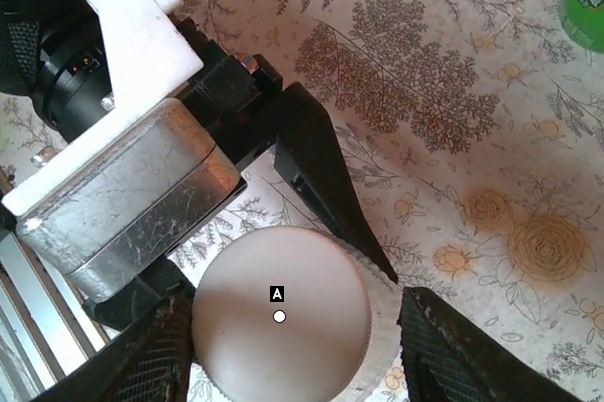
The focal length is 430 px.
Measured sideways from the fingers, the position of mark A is 0.4 cm left.
